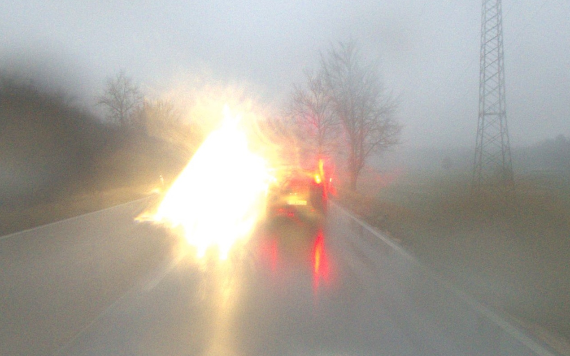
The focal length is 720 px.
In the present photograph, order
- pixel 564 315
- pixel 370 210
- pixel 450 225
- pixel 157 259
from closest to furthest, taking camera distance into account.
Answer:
pixel 564 315 → pixel 157 259 → pixel 450 225 → pixel 370 210

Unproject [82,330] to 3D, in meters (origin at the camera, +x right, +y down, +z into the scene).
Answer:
(-1.87, 1.34, 6.76)

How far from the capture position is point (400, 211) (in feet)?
72.1

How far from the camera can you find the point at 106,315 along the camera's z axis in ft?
24.4

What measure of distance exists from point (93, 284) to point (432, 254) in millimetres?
5938

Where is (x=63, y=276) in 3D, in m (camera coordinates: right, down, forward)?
(-2.87, 1.22, 9.46)

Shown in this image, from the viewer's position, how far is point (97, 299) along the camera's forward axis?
8.18 meters

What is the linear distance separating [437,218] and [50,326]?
48.0 ft

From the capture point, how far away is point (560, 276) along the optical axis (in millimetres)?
9102

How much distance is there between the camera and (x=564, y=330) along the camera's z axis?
6989 mm

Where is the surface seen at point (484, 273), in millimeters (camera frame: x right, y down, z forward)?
(2809, 1274, 10156)

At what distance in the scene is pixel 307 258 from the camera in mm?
18697

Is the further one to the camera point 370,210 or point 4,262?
point 370,210

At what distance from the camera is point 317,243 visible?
734 inches

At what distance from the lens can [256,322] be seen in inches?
277

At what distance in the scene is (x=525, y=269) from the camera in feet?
33.1

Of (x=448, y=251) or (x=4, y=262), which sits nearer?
(x=4, y=262)

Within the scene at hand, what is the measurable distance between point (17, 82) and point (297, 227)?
1461 cm

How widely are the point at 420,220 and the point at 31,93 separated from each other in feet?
61.5

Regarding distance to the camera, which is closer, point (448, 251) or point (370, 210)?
point (448, 251)

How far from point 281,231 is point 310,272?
1.26 metres

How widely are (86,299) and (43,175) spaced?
885 inches

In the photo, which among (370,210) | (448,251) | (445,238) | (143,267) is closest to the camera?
(143,267)
